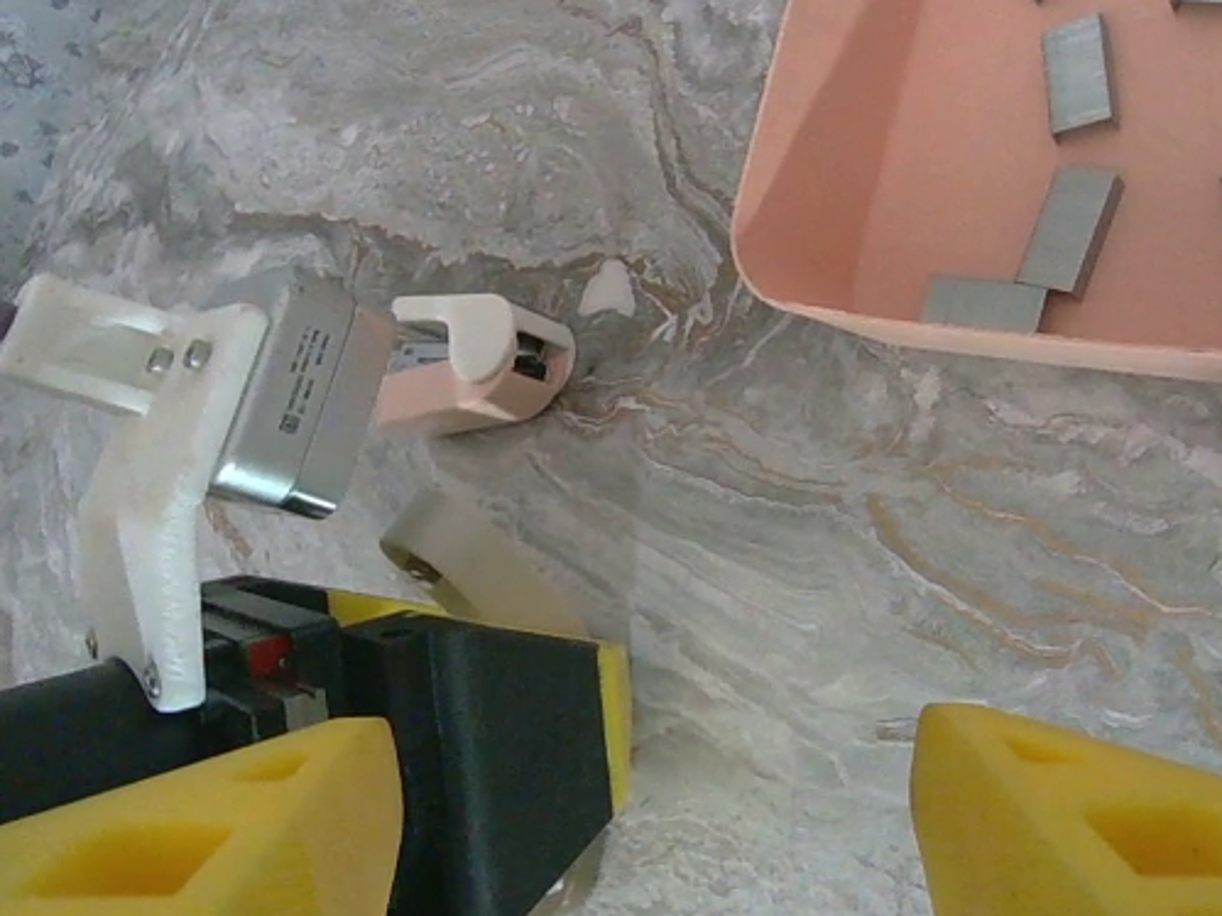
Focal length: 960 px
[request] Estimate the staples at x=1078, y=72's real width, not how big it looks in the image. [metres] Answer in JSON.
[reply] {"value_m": 0.012}
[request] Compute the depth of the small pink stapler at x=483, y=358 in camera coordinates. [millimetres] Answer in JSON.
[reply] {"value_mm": 266}
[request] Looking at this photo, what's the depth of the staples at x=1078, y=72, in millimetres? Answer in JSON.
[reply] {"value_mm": 203}
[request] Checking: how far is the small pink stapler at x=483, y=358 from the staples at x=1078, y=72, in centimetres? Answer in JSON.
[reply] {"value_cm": 16.2}
